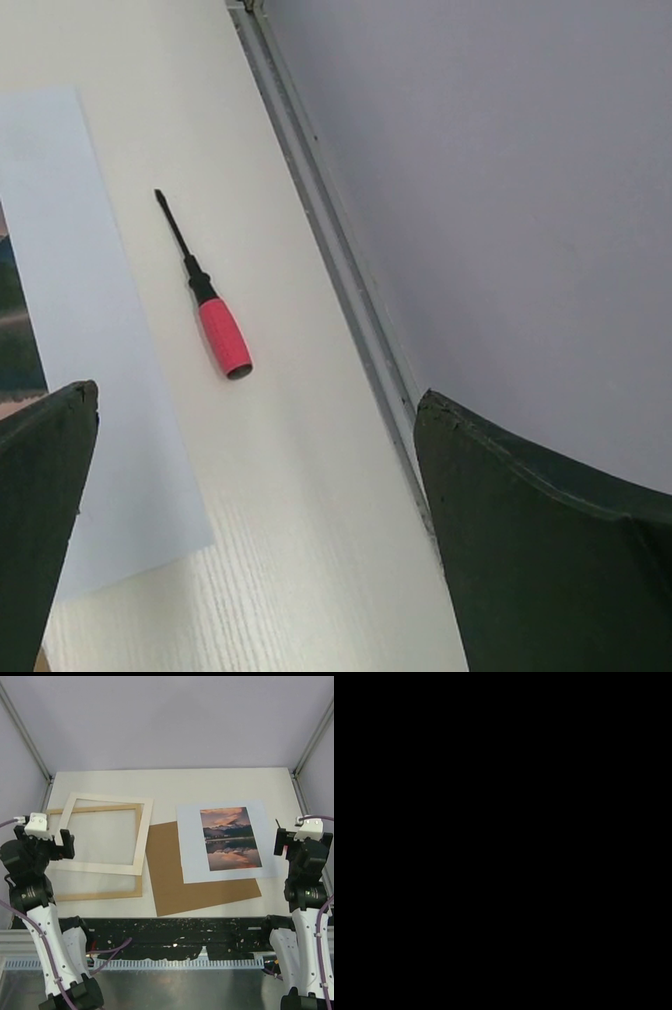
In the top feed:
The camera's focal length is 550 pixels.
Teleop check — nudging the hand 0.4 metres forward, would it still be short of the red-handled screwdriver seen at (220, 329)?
No.

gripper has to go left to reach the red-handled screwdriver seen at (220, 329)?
Yes.

